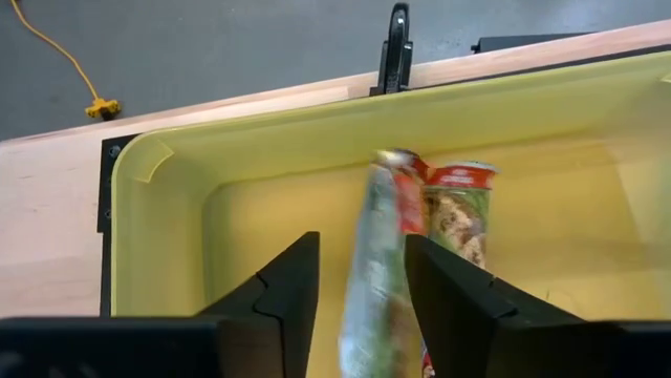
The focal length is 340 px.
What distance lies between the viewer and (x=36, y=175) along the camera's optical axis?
0.25 metres

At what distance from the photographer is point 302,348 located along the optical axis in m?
0.08

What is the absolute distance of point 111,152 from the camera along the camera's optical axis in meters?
0.22

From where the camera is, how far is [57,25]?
139.7cm

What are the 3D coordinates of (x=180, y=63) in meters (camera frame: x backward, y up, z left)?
(-1.272, 0.485, 0.595)

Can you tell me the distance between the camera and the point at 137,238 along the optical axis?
0.499 feet

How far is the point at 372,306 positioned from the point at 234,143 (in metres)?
0.11

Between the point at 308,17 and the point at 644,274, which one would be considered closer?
the point at 644,274

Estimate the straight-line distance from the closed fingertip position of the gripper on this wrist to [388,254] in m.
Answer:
0.07

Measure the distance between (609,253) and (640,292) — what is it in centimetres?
2.4

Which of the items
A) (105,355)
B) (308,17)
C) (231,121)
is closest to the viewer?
(105,355)

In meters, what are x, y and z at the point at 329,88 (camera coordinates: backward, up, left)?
(-0.225, 0.068, 0.006)

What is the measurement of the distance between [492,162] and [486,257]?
57mm

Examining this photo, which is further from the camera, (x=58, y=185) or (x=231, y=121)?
(x=58, y=185)

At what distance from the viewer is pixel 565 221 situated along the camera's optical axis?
197 mm

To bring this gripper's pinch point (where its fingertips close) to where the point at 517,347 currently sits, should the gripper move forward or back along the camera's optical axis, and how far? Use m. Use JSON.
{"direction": "back", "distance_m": 0.058}

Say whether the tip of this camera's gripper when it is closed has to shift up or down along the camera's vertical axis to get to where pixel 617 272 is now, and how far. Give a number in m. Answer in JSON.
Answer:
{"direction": "down", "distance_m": 0.026}

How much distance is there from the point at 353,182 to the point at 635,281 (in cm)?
16.5

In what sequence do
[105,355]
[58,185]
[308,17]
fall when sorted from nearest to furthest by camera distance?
[105,355]
[58,185]
[308,17]

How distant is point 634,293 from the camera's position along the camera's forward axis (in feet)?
0.60

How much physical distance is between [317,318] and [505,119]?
14.9 cm

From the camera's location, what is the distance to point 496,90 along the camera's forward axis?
0.518ft

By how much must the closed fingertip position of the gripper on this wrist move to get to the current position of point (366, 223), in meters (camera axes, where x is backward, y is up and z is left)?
(-0.076, 0.002, -0.005)

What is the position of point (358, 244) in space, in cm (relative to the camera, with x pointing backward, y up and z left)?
(-18.6, -2.8, -1.1)

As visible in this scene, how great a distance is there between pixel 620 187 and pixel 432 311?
179 millimetres

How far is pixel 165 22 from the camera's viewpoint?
1.32m

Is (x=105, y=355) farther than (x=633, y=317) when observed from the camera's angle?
No
